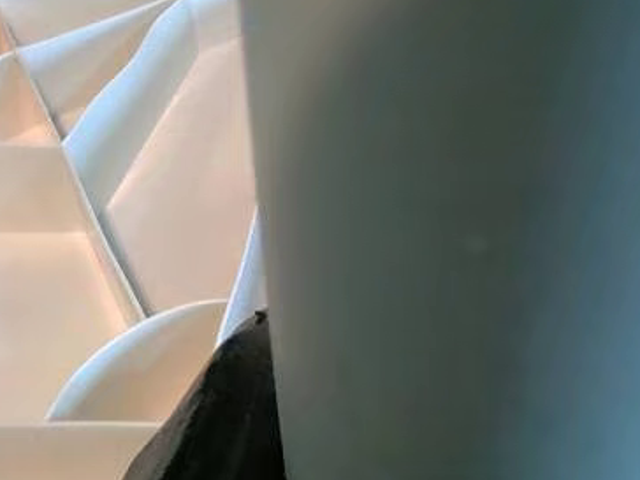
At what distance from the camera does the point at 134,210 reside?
0.242 meters

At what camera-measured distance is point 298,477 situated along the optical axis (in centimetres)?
6.2

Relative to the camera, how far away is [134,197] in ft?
0.815

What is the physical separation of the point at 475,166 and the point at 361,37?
1.2cm

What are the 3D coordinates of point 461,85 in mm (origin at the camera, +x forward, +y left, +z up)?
(46, -9, 10)

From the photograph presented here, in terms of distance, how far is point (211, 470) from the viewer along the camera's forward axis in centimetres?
6.1

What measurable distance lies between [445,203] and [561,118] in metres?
0.010

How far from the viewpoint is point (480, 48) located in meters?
0.045

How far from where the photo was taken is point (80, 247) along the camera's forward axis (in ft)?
0.746

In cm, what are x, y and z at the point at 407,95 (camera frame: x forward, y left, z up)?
(4.8, -0.6, 1.0)

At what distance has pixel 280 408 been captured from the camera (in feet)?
0.203

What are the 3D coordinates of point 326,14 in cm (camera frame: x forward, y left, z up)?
(4.9, -0.1, 1.5)

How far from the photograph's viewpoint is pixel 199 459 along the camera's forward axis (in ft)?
0.205

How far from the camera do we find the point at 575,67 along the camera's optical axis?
0.143ft
